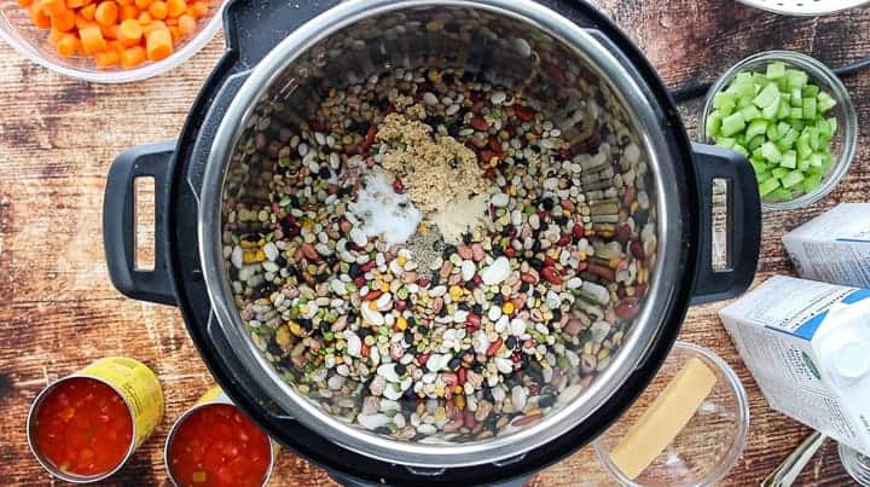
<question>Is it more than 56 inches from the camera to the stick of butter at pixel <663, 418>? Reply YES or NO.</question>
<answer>NO</answer>
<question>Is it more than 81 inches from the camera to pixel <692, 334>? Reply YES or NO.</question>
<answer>NO</answer>
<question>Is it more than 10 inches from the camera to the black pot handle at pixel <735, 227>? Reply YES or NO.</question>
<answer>YES</answer>
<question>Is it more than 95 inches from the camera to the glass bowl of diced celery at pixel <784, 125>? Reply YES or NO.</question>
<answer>NO</answer>
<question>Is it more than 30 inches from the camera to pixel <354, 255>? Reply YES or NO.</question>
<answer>YES</answer>
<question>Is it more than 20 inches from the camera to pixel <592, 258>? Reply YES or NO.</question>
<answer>YES</answer>
